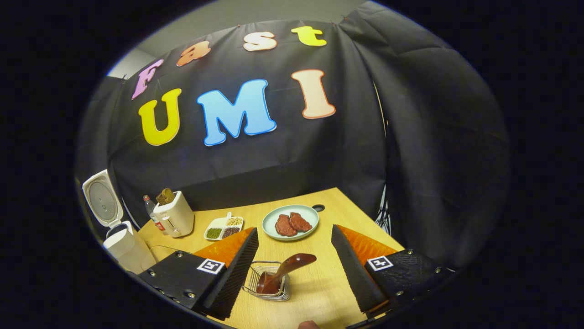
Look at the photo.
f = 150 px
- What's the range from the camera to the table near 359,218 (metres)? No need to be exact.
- It's roughly 0.42 meters from the lens.
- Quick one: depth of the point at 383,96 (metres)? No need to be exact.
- The depth is 0.55 meters.
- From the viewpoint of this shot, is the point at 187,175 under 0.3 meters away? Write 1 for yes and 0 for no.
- 0
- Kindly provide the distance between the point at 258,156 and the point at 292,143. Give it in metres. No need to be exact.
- My estimate is 0.16 meters.
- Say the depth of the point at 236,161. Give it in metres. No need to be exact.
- Roughly 0.62 meters from the viewpoint.
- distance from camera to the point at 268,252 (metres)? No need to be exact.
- Roughly 0.36 meters from the viewpoint.
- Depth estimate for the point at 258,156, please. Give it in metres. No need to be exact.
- About 0.63 meters from the camera.
